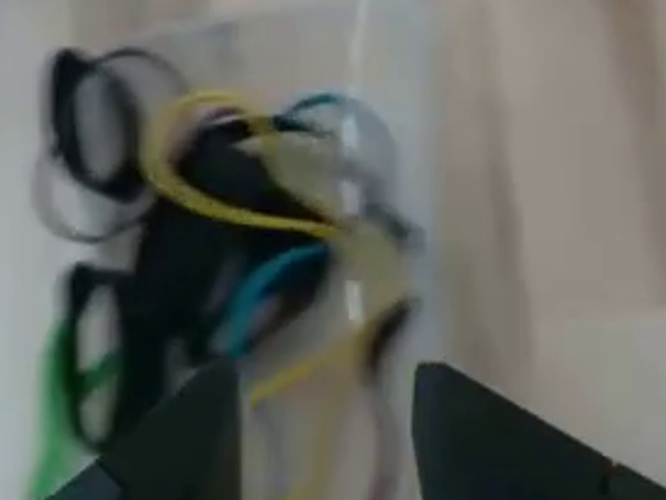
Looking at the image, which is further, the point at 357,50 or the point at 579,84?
the point at 357,50

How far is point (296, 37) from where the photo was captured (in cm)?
25.6

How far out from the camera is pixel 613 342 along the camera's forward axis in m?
0.208

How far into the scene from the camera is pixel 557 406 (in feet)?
0.681

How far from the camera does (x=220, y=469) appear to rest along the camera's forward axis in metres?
0.080

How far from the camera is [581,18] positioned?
0.759 ft

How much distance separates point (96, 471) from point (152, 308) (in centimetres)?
14.6

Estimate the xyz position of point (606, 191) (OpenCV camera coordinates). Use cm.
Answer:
(7.2, -1.5, 21.7)

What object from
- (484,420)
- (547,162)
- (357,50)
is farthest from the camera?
(357,50)

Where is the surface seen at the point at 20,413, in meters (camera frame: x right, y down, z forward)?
(-0.103, 0.054, 0.251)

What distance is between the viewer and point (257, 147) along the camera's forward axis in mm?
221

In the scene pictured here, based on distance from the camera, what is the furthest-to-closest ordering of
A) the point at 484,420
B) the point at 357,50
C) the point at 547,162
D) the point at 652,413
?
1. the point at 357,50
2. the point at 547,162
3. the point at 652,413
4. the point at 484,420

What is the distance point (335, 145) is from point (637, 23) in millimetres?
90

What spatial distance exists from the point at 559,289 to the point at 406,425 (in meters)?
0.055

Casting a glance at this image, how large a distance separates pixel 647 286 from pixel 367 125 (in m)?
0.090

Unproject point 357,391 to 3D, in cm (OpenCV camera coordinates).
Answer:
(0.6, 3.9, 22.2)

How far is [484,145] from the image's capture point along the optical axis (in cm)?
23.0

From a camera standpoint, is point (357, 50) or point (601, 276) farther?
point (357, 50)

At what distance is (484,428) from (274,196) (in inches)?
5.45

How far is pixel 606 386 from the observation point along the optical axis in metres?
0.205

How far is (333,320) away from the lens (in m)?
0.228

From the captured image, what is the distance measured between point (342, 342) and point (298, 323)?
0.014m
